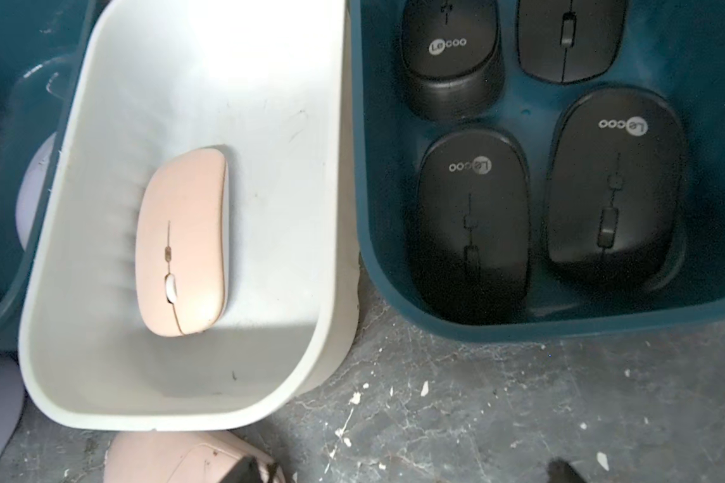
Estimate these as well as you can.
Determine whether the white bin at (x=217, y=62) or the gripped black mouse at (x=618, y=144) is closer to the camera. It's the gripped black mouse.
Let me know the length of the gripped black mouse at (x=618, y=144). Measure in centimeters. Around 9 centimeters long.
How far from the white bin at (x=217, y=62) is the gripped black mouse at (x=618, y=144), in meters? 0.26 meters
